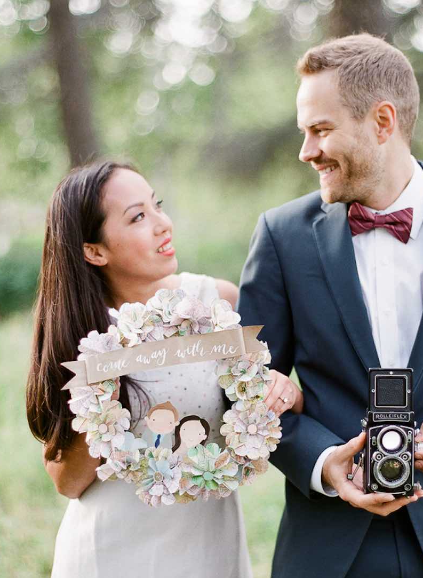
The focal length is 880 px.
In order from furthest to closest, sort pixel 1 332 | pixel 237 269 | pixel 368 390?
pixel 237 269, pixel 1 332, pixel 368 390

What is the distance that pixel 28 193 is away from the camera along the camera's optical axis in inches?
691

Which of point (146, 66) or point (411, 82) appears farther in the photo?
point (146, 66)

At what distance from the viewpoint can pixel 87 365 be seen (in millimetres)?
2252

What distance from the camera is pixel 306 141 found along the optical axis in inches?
97.9

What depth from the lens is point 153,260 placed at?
2.64 meters

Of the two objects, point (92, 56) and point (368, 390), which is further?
point (92, 56)

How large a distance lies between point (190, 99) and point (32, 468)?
10255mm

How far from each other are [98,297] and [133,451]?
57cm

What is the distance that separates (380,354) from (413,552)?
56cm

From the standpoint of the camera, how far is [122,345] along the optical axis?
2294mm

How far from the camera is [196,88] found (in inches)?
615

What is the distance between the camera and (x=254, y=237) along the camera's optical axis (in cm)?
271

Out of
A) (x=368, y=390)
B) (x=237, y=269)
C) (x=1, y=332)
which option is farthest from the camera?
(x=237, y=269)

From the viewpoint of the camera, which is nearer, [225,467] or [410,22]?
[225,467]

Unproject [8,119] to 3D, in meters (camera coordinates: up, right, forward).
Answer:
(2.18, -2.63, 11.83)

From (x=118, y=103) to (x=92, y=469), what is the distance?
1268 centimetres

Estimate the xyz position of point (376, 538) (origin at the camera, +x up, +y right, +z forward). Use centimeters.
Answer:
(-70, 46, 240)

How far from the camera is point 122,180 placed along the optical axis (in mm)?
2703

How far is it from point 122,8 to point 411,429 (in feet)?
33.9

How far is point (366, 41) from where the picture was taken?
2.54m

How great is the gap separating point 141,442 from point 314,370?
0.57m

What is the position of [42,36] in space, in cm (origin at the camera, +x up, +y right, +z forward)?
(307, -205, 1119)
